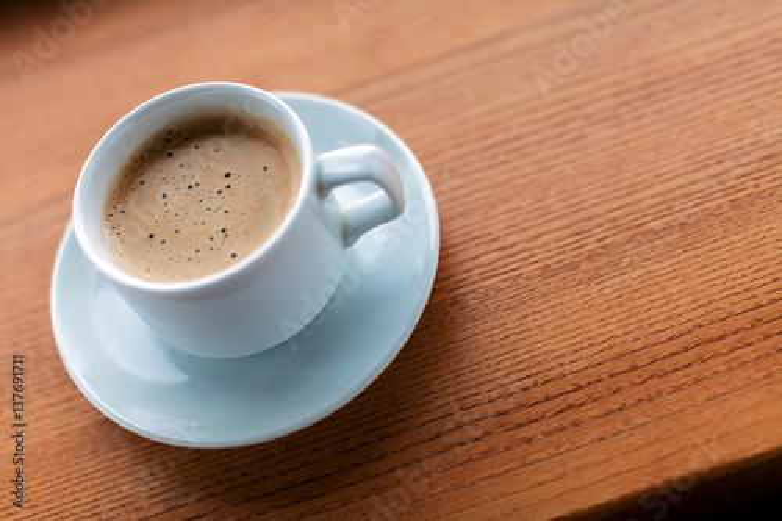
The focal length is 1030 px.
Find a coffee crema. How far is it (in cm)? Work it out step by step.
Position in the image: (199, 196)
Opposite edges: (110, 252), (290, 140)
Size in pixels = √((290 - 110)² + (252 - 140)²) = 212 px
True size ≈ 6.7 cm
Depth = focal length × true size / size in pixels = 1030 × 6.7 / 212 = 32.6 cm
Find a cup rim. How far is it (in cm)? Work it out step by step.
Position in the image: (235, 266)
Opposite edges: (85, 254), (304, 125)
Size in pixels = √((304 - 85)² + (254 - 125)²) = 254 px
True size ≈ 7.4 cm
Depth = focal length × true size / size in pixels = 1030 × 7.4 / 254 = 30.0 cm
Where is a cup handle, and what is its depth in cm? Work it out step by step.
Position in the image: (362, 172)
Opposite edges: (346, 147), (377, 226)
Size in pixels = √((377 - 346)² + (226 - 147)²) = 85 px
True size ≈ 2.5 cm
Depth = focal length × true size / size in pixels = 1030 × 2.5 / 85 = 30.3 cm
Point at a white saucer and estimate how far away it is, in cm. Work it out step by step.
Position in the image: (283, 368)
Opposite edges: (96, 406), (437, 233)
Size in pixels = √((437 - 96)² + (406 - 233)²) = 382 px
True size ≈ 12.1 cm
Depth = focal length × true size / size in pixels = 1030 × 12.1 / 382 = 32.6 cm
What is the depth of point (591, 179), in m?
0.365
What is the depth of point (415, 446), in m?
0.322
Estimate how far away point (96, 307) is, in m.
0.347
